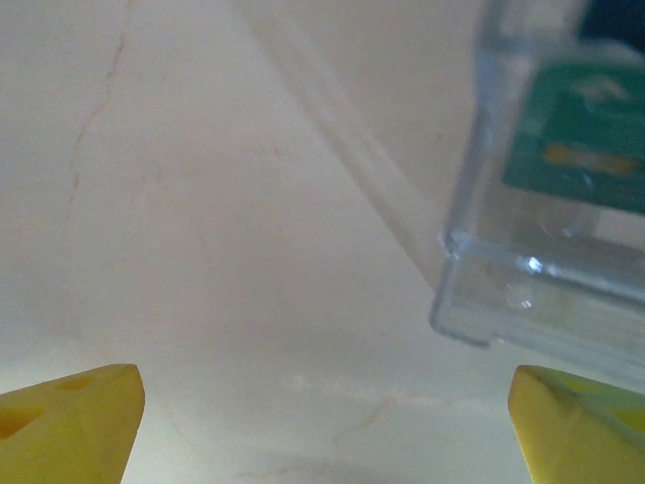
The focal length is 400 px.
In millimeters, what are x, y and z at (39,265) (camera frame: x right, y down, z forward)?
(-146, 12, 203)

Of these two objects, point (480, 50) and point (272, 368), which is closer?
point (480, 50)

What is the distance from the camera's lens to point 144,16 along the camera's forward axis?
145mm

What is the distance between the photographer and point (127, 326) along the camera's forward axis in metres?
0.182

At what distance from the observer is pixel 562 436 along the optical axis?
0.075 m

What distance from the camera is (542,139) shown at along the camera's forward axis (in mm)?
94

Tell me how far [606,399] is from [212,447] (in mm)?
154

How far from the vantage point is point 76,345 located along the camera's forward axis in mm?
203

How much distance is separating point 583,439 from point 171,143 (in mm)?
150

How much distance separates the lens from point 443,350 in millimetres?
120

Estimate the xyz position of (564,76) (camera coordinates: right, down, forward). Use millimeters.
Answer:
(57, -38, 91)

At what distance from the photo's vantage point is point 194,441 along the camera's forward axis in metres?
0.177

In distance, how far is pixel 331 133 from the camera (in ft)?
0.402

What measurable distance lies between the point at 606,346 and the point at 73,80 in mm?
214

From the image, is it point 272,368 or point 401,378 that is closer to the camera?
point 401,378

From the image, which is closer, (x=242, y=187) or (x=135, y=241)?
(x=242, y=187)
